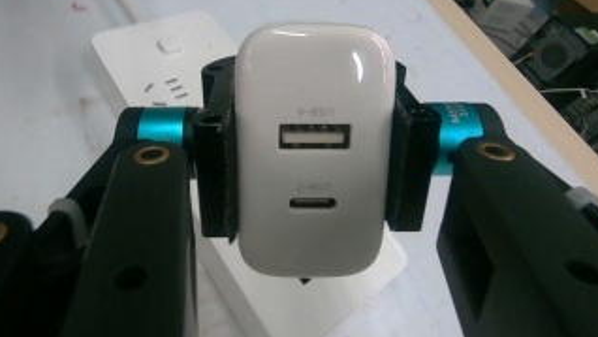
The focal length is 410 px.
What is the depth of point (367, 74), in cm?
7.9
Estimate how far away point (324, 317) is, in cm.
18.5
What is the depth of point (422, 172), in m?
0.081
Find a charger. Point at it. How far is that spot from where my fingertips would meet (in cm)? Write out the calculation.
Where the fingertips would meet: pixel (298, 136), depth ≈ 11.2 cm
Charger: pixel (314, 74), depth ≈ 8.0 cm
Forward = object depth − fingertip depth = 8.0 − 11.2 = -3.2 cm
Right of the fingertips ≈ 0.1 cm
Down from the fingertips ≈ -1.4 cm
Straight-line distance = √(forward² + right² + down²) = √((-3.2)² + 0.1² + (-1.4)²) = 3.5 cm
